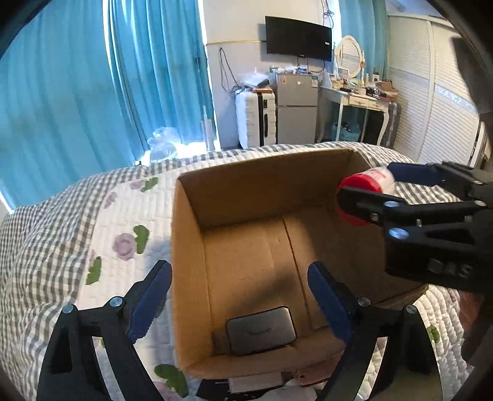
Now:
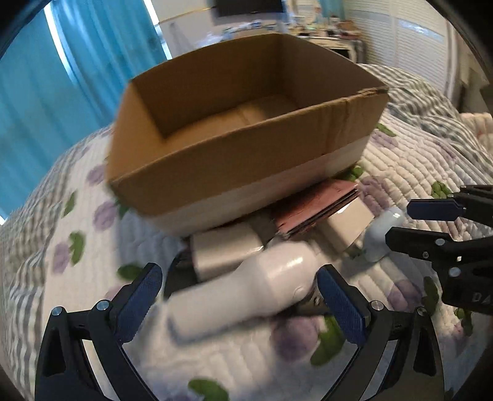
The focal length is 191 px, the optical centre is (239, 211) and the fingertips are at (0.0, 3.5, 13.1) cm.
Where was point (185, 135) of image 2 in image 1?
[226, 242]
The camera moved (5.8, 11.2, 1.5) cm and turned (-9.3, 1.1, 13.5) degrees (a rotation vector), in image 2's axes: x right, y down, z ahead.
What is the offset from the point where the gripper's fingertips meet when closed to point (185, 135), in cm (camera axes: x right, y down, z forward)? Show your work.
Same point in image 1: (226, 242)
Lens distortion: too large to triangulate
Depth by eye: about 24.9 cm
Right of the camera: about -7.6 cm
Down from the camera: about -10.8 cm
Offset = (right, down, depth) - fingertips = (-7.6, -10.8, 24.9) - (0.0, 3.5, 13.1) = (-7.6, -14.3, 11.8) cm
Between the fingers? no
